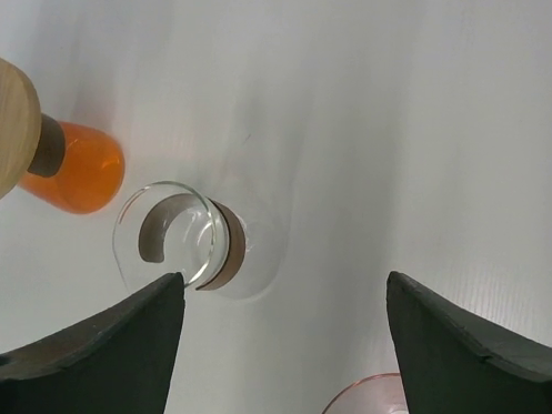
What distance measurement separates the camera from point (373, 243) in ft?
1.20

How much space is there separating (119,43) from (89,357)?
46.9cm

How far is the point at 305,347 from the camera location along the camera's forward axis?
0.37 metres

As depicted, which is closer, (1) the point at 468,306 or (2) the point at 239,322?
(1) the point at 468,306

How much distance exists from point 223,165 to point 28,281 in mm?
246

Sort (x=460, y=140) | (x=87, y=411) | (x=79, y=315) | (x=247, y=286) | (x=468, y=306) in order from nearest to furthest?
(x=87, y=411) → (x=468, y=306) → (x=460, y=140) → (x=247, y=286) → (x=79, y=315)

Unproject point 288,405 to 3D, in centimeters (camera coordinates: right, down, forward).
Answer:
(1.0, 17.1, 36.3)

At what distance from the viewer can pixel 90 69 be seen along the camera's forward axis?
0.48 m

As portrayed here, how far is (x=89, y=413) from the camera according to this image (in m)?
0.08

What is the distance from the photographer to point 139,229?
12.09 inches

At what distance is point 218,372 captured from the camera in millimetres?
384

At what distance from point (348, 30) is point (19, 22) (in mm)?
391

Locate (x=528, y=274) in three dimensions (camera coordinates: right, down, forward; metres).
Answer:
(0.197, 0.053, 0.330)

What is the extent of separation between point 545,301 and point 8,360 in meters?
0.36

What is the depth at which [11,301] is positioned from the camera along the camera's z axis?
45.9 cm

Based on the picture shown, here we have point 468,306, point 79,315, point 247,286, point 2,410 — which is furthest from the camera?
point 79,315

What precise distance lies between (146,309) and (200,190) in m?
0.32

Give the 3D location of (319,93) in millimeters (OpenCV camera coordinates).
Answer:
(40, -104, 405)

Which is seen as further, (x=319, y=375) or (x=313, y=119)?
(x=313, y=119)

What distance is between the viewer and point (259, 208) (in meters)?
0.40

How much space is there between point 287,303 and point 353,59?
0.752ft

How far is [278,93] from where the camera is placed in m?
0.42

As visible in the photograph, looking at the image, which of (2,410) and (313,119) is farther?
(313,119)
